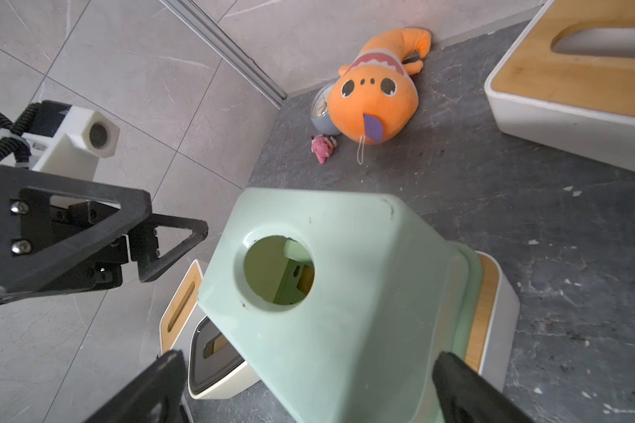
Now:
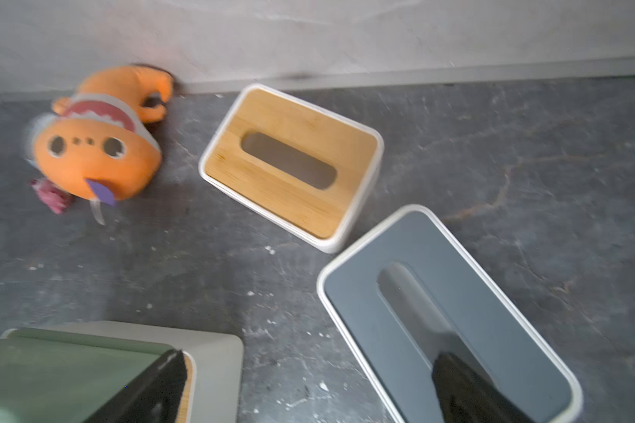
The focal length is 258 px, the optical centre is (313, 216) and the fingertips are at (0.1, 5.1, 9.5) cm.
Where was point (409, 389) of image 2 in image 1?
out of view
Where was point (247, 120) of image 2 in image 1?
[566, 18]
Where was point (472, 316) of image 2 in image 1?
out of view
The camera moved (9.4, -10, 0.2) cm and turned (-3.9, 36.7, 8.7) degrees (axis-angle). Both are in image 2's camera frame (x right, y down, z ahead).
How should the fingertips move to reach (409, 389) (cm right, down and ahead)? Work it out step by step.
In image 1: out of view, so can't triangulate
Estimated depth ≈ 20.4 cm
Right of the camera ≈ 7.7 cm
Down from the camera ≈ 12.7 cm
From the fingertips = (right, down, depth) - fingertips = (7.7, 12.7, 20.4) - (0.1, 5.1, 9.5) = (7.6, 7.6, 10.9) cm
Between the fingers? no
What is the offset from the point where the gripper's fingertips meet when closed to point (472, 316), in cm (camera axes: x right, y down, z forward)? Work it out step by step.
In image 1: out of view, so can't triangulate
Estimated depth ≈ 20.8 cm
Right of the camera ≈ 12.9 cm
Down from the camera ≈ 7.6 cm
From the fingertips = (right, down, depth) - fingertips = (12.9, 7.6, 20.8) - (0.1, 5.1, 9.5) = (12.8, 2.5, 11.3) cm
Between the fingers? no
